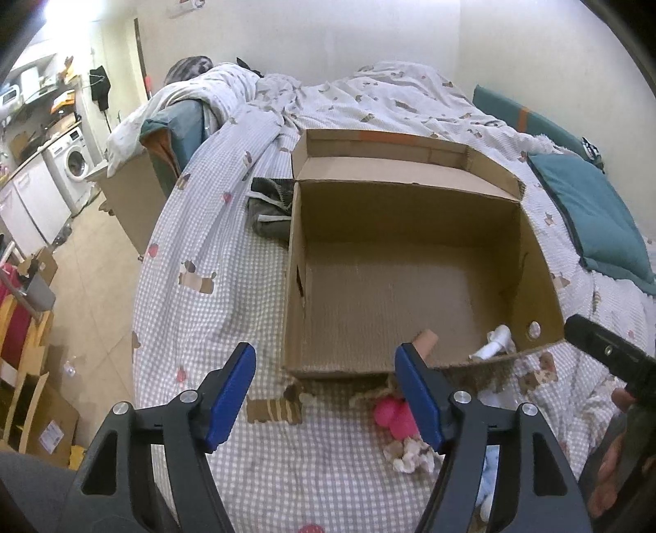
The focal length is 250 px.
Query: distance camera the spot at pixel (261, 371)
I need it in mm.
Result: ~242 mm
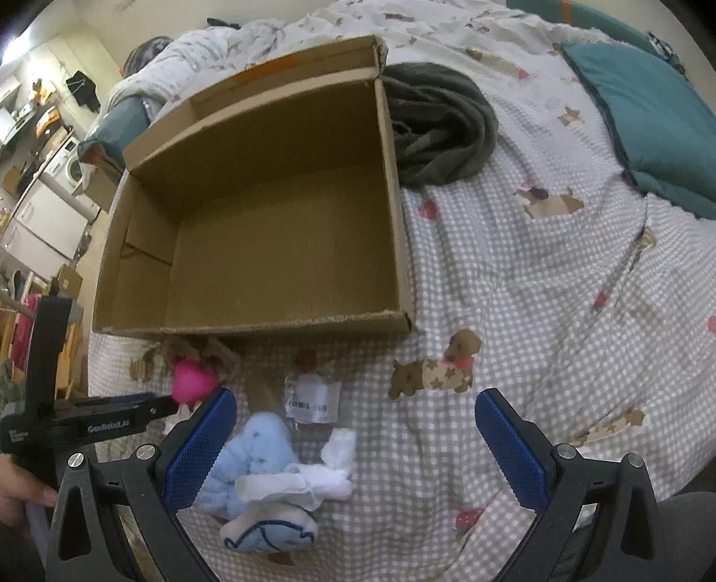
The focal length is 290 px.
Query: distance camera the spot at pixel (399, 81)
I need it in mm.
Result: ~261 mm
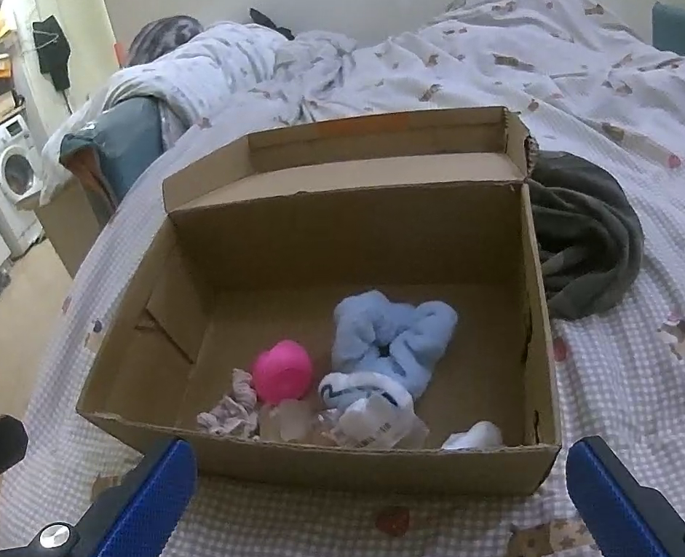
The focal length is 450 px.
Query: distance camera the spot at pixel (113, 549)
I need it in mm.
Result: ~65 mm
